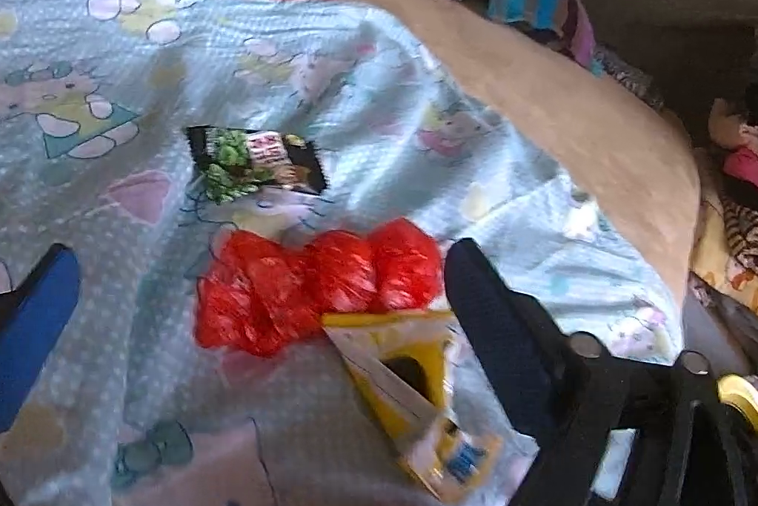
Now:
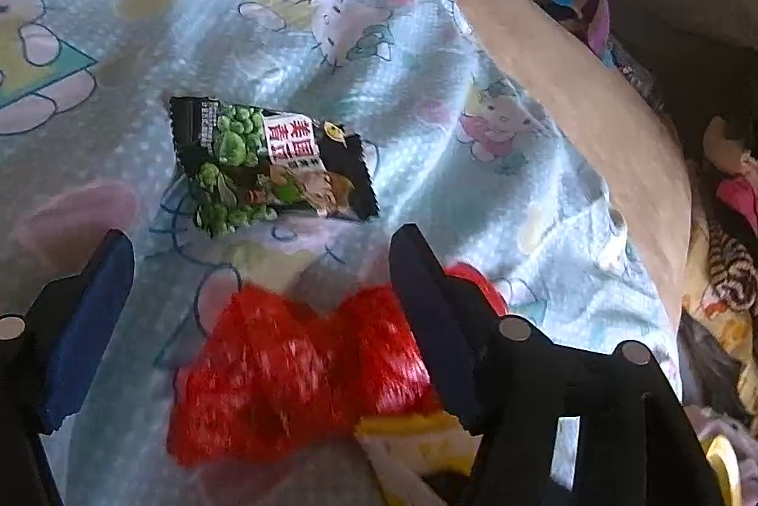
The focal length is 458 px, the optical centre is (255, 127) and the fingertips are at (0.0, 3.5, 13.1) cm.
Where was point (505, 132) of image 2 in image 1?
[459, 139]
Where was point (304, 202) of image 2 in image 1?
[274, 180]
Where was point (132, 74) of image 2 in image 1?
[161, 119]
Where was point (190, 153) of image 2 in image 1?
[201, 158]
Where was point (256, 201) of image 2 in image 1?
[244, 182]
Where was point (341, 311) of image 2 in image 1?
[307, 247]
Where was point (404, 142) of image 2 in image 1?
[357, 148]
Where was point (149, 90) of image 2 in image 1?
[173, 125]
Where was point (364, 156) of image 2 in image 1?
[318, 154]
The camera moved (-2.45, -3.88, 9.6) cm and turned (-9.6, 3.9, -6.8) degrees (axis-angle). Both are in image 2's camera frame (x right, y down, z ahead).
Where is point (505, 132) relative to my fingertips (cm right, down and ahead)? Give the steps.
Match in image 1: (459, 139)
Lens distortion: too large to triangulate
Estimated depth ~ 29.4 cm
Right of the camera ~ 18.0 cm
Down from the camera ~ 0.3 cm
From the fingertips = (right, down, depth) - fingertips = (18.0, 0.3, 29.4) - (0.0, 3.5, 13.1) = (18.0, -3.2, 16.3) cm
Between the fingers? no
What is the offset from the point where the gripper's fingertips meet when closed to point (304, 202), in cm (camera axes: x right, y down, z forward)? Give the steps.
Match in image 1: (274, 180)
Lens distortion: small
With the camera's turn undone = (274, 180) rotated by (9.6, -3.9, 6.8) degrees = (241, 103)
Shift in y = 103 - 202 = -99 px
Pixels from centre = 103 - 127 = -24 px
Depth = (focal length * move down - pixels from centre * move ahead) / shift = (458 * (-3.88) - (-24) * 9.6) / (-99) = (-1777.04 - (-230.4)) / (-99) = -1546.64 / (-99) = 15.6 cm
Right of the camera = (x - centre x) * depth / focal length = (304 - 255) * 15.6 / 458 = 1.7 cm
Down from the camera = (y - centre y) * depth / focal length = (202 - 127) * 15.6 / 458 = 2.6 cm
From the fingertips = (right, down, depth) - fingertips = (1.7, 2.6, 15.6) - (0.0, 3.5, 13.1) = (1.7, -0.9, 2.5) cm
Between the fingers? no
